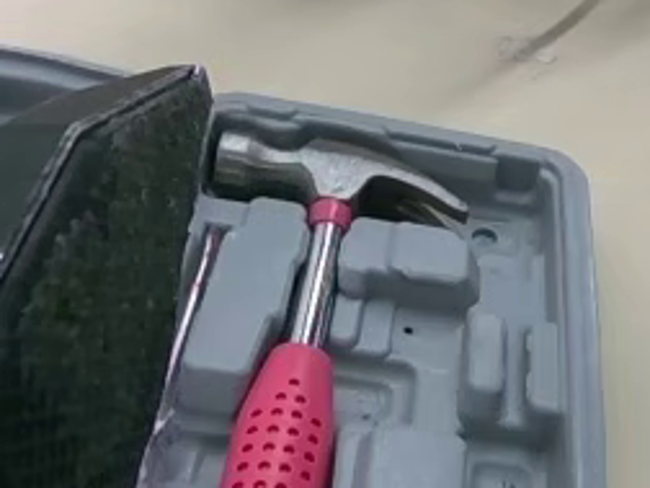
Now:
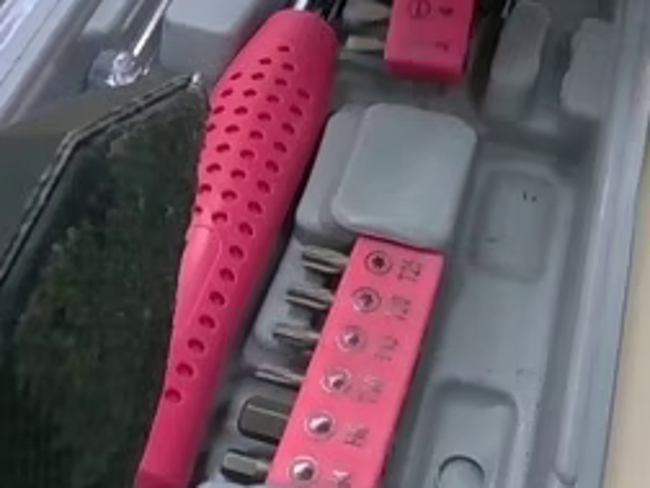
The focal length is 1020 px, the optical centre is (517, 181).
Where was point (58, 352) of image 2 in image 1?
on the gripper
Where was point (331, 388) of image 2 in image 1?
out of view
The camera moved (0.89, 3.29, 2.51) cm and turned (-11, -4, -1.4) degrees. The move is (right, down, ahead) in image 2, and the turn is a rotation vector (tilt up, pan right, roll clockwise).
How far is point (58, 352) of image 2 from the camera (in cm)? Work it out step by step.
Match in image 1: it moves with the camera, so can't triangulate
Depth by eye: about 6.5 cm
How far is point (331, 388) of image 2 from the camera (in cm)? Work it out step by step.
Match in image 1: out of view, so can't triangulate
Depth by eye: about 15.3 cm
